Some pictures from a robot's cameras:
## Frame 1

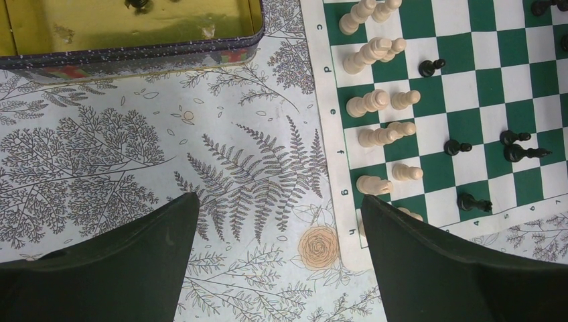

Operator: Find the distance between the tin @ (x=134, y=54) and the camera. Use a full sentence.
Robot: Seen from the camera, the tin @ (x=134, y=54) lies at a depth of 18 centimeters.
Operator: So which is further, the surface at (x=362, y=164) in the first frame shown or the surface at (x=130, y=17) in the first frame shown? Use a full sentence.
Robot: When the surface at (x=362, y=164) in the first frame shown and the surface at (x=130, y=17) in the first frame shown are compared by camera distance, the farther is the surface at (x=362, y=164) in the first frame shown.
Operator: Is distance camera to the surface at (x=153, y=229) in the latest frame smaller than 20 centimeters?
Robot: yes
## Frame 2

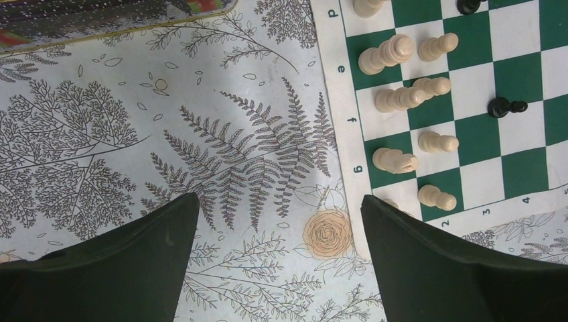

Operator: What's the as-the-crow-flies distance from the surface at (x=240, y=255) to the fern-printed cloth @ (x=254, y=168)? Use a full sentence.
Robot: The distance of the surface at (x=240, y=255) from the fern-printed cloth @ (x=254, y=168) is about 7 centimeters.
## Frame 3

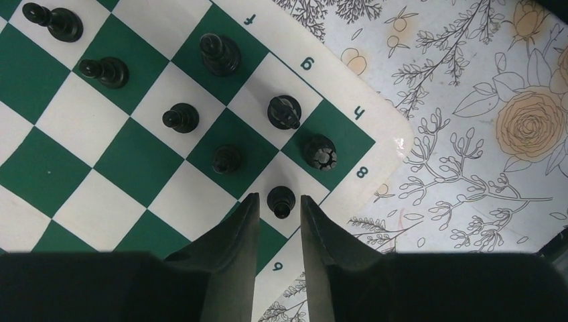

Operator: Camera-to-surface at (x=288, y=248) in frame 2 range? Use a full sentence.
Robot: Measured from the camera, the surface at (x=288, y=248) in frame 2 is 22 centimeters away.
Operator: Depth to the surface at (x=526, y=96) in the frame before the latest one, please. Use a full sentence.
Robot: The surface at (x=526, y=96) in the frame before the latest one has a depth from the camera of 22 centimeters.
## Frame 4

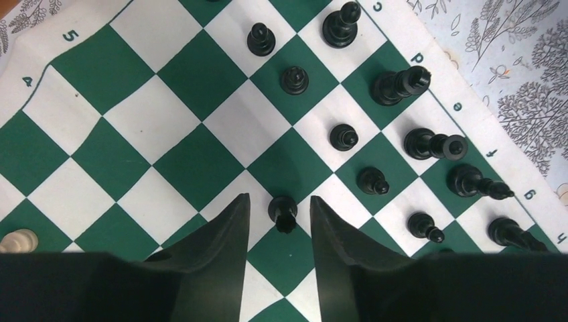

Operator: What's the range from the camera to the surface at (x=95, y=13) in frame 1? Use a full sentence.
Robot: The surface at (x=95, y=13) in frame 1 sits 21 centimeters from the camera.
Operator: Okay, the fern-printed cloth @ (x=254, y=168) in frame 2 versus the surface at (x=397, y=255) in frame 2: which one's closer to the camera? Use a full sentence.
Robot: Weighing the fern-printed cloth @ (x=254, y=168) in frame 2 against the surface at (x=397, y=255) in frame 2 for camera distance, the nearer is the surface at (x=397, y=255) in frame 2.
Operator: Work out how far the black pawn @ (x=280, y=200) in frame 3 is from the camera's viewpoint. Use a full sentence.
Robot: The z-distance from the camera to the black pawn @ (x=280, y=200) in frame 3 is 16 centimeters.
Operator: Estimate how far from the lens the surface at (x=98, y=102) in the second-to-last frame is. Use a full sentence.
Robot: The surface at (x=98, y=102) in the second-to-last frame appears at a camera distance of 15 centimeters.
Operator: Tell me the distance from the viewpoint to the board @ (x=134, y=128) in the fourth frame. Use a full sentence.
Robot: The range from the camera to the board @ (x=134, y=128) in the fourth frame is 17 centimeters.
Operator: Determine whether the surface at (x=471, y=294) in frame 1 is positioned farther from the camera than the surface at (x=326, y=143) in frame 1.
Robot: no
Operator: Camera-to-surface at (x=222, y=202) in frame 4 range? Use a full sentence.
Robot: The estimated depth of the surface at (x=222, y=202) in frame 4 from the camera is 17 centimeters.
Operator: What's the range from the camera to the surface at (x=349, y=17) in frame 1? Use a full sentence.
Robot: In camera coordinates, the surface at (x=349, y=17) in frame 1 has a depth of 24 centimeters.
